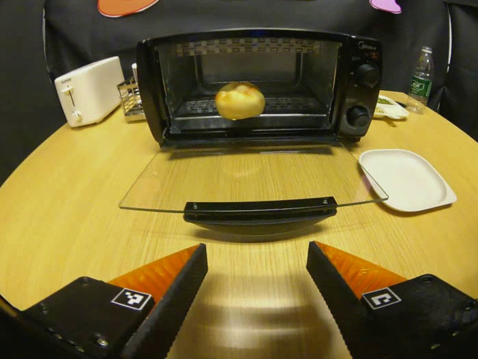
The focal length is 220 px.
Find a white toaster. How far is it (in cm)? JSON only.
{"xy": [91, 89], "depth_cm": 34.9}
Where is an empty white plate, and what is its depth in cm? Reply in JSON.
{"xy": [405, 180], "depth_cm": 25.3}
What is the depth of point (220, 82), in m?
0.418
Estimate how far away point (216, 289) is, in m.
0.150
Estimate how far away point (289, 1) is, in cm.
50.4
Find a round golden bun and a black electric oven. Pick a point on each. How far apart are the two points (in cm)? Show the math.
Round golden bun: pixel (239, 101), depth ≈ 27.0 cm
Black electric oven: pixel (365, 52), depth ≈ 22.4 cm
Difference in the image plane ≈ 17.6 cm
Depth difference = 27.0 - 22.4 = 4.6 cm
Total distance = √(difference in the image plane² + depth difference²) = √(17.6² + 4.6²) = 18.2 cm
